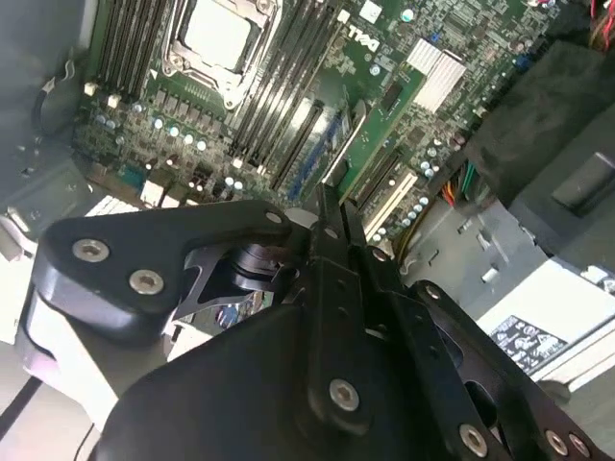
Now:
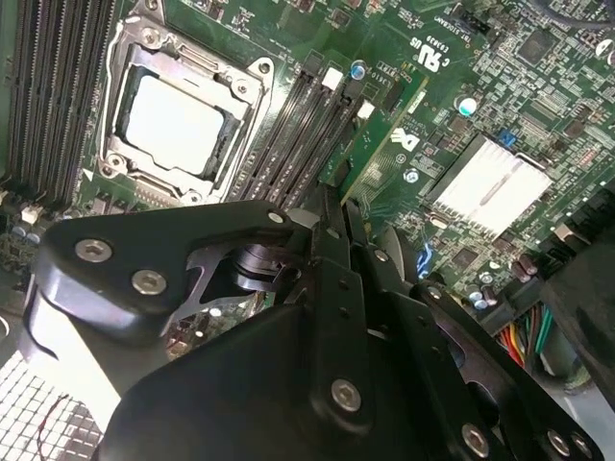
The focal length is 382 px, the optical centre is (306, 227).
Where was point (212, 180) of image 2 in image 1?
[241, 74]
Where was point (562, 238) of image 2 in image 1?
[480, 115]
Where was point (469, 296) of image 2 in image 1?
[420, 166]
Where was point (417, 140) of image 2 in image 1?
[378, 43]
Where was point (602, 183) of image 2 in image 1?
[503, 74]
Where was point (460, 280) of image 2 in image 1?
[414, 156]
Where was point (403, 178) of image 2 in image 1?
[369, 71]
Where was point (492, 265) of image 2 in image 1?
[436, 142]
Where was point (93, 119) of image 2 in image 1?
[161, 31]
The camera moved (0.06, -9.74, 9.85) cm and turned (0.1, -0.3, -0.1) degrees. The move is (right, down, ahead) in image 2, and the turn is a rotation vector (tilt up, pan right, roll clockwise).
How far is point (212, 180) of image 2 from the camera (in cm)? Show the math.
Match in image 1: (241, 74)
Lens distortion: small
Without the rotation = (241, 74) rotated by (-0.1, 0.3, 0.1) degrees = (243, 75)
Parallax in y = 75 - 180 = -105 px
Pixels from centre = 75 - 227 = -152 px
Depth = (focal length × move down - pixels from centre × move ahead) / parallax = (382 × (-9.74) - (-152) × 9.85) / (-105) = (-3720.68 - (-1497.2)) / (-105) = -2223.48 / (-105) = 21.2 cm
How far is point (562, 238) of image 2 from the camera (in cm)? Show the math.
Match in image 1: (480, 115)
Lens distortion: small
Without the rotation = (480, 115) rotated by (-0.1, 0.3, 0.1) degrees = (483, 116)
Parallax in y = 116 - 238 = -122 px
Pixels from centre = 116 - 227 = -111 px
Depth = (focal length × move down - pixels from centre × move ahead) / parallax = (382 × (-9.74) - (-111) × 9.85) / (-122) = (-3720.68 - (-1093.35)) / (-122) = -2627.33 / (-122) = 21.5 cm
